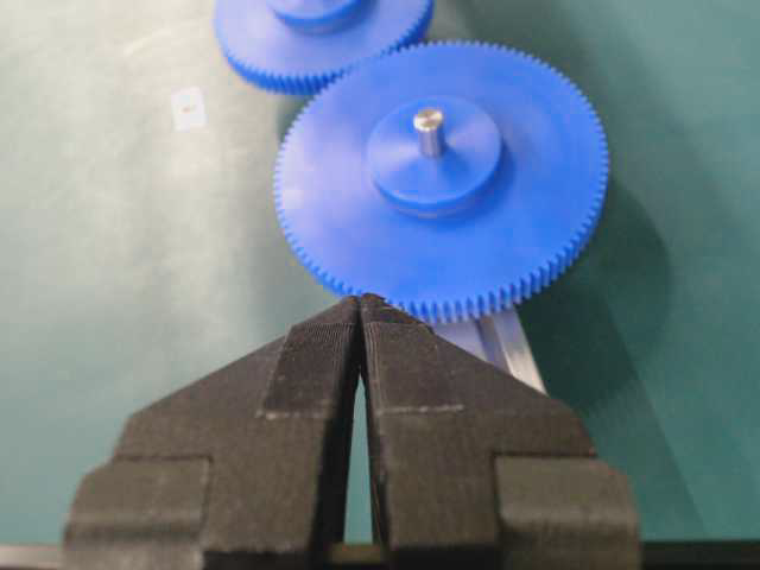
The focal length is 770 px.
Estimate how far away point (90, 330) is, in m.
0.40
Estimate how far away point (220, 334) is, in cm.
38.1
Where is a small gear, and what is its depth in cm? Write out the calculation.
Location: (321, 42)
Endpoints: (221, 47), (398, 47)
Apparent span = 398 - 221 = 177 px
Real span ≈ 9.6 cm
Distance from the camera = focal length · real span / apparent span = 770 · 9.6 / 177 = 41.8 cm
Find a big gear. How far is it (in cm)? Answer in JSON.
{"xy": [443, 178], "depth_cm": 32.7}
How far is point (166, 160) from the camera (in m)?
0.45
